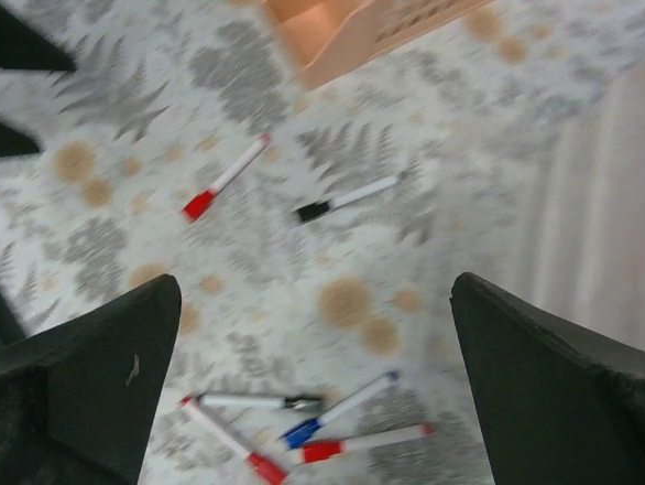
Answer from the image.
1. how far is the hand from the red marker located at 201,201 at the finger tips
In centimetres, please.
30.7
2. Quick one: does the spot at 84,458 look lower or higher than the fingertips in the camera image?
lower
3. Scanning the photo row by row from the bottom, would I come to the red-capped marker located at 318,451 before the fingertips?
yes
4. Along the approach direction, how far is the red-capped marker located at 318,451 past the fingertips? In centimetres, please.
2.3
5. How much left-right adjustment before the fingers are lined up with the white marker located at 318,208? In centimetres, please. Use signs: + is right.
0.1
